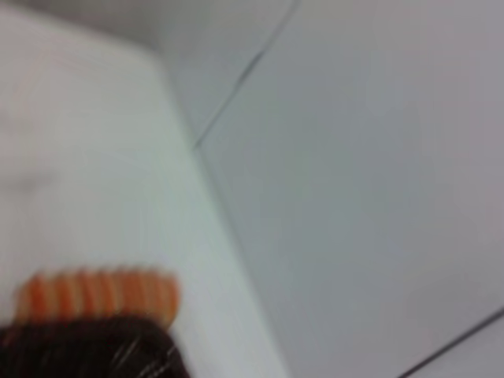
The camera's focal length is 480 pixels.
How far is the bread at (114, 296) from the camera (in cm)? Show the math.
Physical size ≈ 14.3 cm
Edge pixels: (17, 292), (179, 299)
Apparent size = √((179 − 17)² + (299 − 292)²) = 162 px
Depth = focal length × physical size / apparent size = 480 × 14.3 / 162 = 42.4 cm
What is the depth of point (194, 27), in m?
0.69
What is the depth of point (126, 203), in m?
0.58
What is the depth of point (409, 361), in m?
0.41
